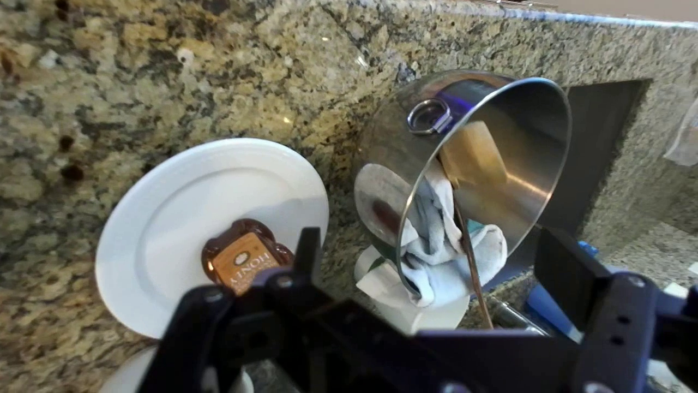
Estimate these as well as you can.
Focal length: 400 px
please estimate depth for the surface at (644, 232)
Approximately 52.7 inches.
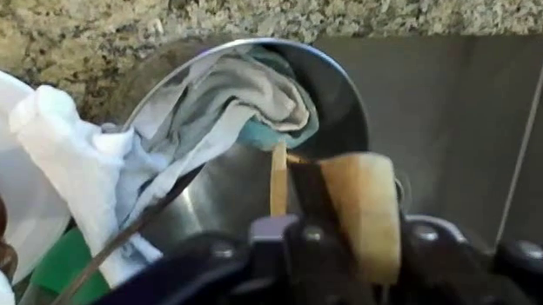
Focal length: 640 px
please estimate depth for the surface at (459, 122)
Approximately 36.9 inches.
